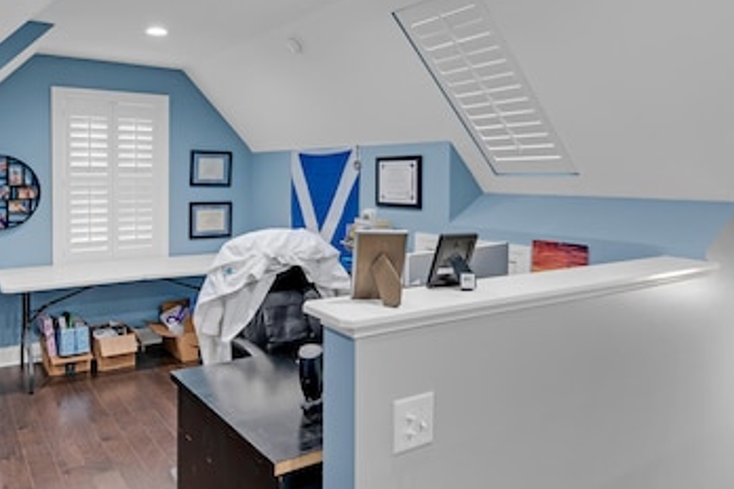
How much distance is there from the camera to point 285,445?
5.91 ft

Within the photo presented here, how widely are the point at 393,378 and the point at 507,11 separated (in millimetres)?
1875

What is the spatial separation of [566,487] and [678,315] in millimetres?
790

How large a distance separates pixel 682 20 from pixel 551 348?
4.27ft

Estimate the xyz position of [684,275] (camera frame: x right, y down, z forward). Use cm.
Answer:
(108, 11, 235)

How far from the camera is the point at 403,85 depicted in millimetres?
3652

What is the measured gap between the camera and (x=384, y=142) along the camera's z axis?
432 cm

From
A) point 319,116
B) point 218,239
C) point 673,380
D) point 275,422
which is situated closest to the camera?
point 275,422

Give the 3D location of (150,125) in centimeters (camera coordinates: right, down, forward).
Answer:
(-187, -103, 524)

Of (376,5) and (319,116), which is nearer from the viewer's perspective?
(376,5)

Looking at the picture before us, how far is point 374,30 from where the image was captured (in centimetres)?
338

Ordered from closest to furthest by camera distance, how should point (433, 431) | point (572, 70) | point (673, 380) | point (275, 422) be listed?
point (433, 431), point (275, 422), point (673, 380), point (572, 70)

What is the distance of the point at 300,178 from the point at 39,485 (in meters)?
3.05

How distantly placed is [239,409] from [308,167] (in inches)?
129

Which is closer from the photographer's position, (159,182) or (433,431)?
(433,431)

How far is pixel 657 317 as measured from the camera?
2.24 metres

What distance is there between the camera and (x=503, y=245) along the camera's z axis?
2783mm

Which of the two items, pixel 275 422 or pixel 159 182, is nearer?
pixel 275 422

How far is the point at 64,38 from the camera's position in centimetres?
417

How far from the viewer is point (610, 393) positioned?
208 centimetres

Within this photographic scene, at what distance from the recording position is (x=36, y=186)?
4.72m

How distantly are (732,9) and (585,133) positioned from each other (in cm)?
91

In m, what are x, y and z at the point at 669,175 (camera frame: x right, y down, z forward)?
(1.30, -0.30, 2.96)
